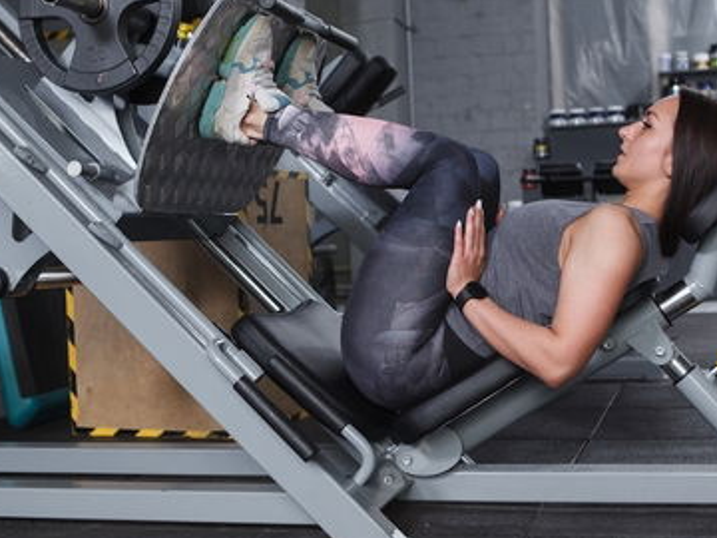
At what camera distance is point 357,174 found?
2.02 metres

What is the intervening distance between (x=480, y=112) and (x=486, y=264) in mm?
6896

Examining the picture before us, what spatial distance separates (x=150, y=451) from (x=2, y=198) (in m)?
0.69

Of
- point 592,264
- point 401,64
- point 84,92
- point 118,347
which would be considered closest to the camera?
point 592,264

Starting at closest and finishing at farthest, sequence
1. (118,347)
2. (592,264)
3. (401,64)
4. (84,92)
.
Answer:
(592,264) < (84,92) < (118,347) < (401,64)

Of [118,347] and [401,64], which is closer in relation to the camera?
[118,347]

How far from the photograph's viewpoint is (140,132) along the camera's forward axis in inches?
95.1

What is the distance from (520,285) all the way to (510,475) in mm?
404

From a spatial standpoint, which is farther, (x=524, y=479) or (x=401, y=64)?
(x=401, y=64)

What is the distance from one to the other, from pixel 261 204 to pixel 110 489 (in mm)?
1351

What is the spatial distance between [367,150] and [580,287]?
0.47 metres

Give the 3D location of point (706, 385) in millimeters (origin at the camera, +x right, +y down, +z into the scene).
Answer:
(672, 225, 2098)

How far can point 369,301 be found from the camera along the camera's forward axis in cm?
198

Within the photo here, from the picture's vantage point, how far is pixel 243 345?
2.04 m

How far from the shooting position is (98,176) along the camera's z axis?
220 cm

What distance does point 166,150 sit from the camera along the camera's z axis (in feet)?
6.95

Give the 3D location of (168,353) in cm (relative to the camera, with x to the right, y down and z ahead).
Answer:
(-35, 16, 204)

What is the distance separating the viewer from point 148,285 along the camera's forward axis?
2099 mm

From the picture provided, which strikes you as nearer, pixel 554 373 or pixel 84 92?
pixel 554 373

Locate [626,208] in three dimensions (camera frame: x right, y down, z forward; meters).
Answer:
(0.48, -0.11, 1.95)

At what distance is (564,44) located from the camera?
28.8ft

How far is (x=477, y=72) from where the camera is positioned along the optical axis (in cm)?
881

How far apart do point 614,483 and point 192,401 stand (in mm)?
1388
